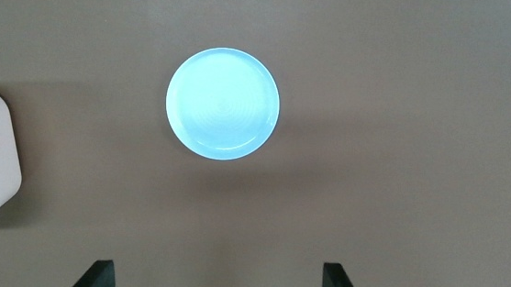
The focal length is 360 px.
### If the jaws kept going straight ahead, would they pass within 1 inch of the light blue plate at column 221, row 99?
No.

### What distance along the pointing axis separates the jaws from the light blue plate at column 221, row 99?
17.3 inches.

